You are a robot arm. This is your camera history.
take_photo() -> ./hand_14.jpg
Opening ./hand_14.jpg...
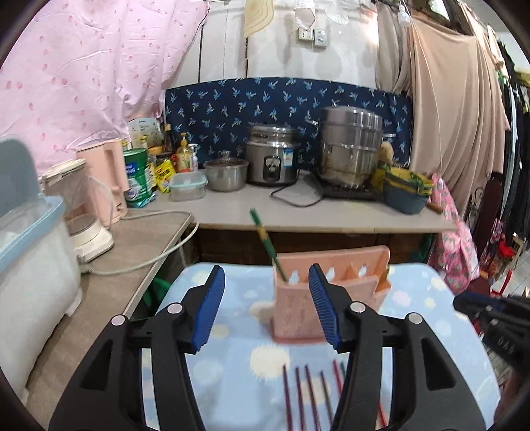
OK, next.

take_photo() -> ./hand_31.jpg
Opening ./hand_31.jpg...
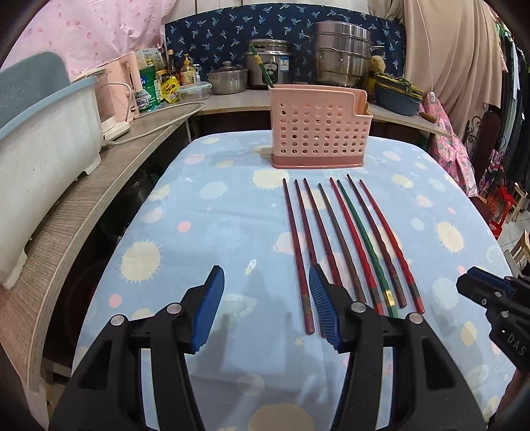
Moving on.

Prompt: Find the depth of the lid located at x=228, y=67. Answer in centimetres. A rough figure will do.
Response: 72 centimetres

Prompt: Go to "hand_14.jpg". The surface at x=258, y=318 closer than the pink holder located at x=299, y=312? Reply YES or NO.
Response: NO

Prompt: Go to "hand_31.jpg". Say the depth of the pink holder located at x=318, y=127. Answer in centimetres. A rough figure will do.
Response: 31 centimetres

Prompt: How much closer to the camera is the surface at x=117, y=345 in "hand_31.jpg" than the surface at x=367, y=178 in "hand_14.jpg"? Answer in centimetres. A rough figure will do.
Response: 72 centimetres

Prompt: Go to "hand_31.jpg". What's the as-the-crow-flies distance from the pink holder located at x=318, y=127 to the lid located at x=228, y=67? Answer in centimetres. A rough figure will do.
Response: 70 centimetres

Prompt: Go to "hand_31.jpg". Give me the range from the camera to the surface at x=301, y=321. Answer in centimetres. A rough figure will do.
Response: 17 centimetres

